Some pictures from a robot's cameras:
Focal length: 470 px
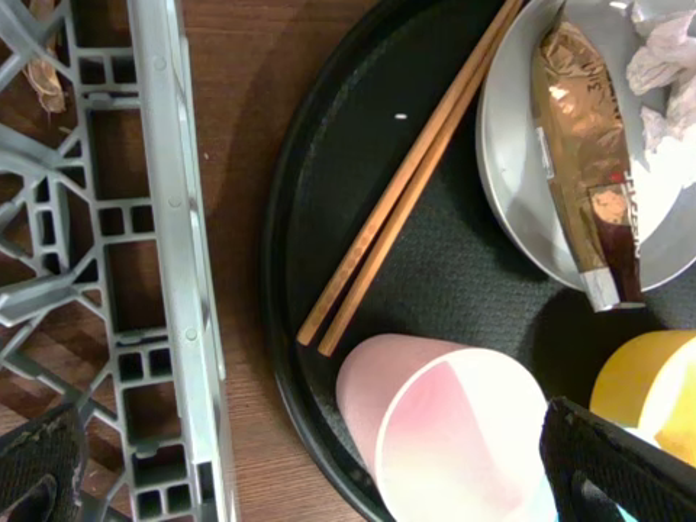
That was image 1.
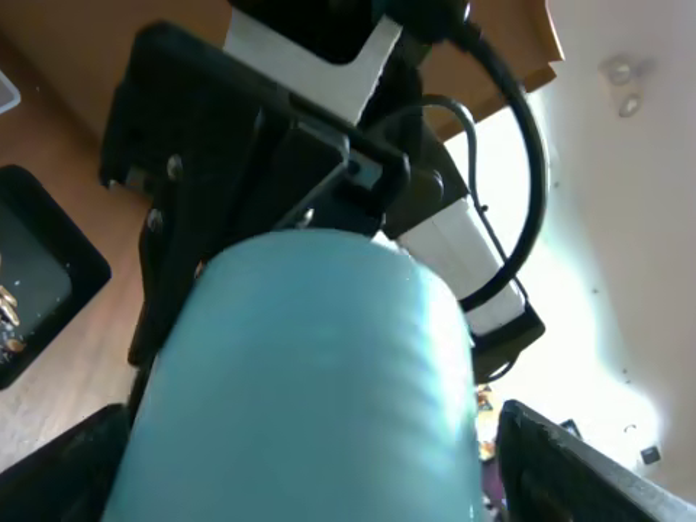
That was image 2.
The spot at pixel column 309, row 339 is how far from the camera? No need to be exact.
about 3 inches
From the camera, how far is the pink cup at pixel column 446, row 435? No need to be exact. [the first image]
about 8 inches
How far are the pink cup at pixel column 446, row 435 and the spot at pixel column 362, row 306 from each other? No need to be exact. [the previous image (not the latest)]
about 3 inches
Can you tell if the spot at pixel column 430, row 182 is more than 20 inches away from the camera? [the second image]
no
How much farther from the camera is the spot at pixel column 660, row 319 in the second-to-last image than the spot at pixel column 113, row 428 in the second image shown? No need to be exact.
9 inches
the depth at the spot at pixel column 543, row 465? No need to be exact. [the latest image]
about 3 inches
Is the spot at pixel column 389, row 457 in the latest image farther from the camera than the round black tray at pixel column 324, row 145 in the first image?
no
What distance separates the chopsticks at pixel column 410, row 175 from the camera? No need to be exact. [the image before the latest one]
about 10 inches
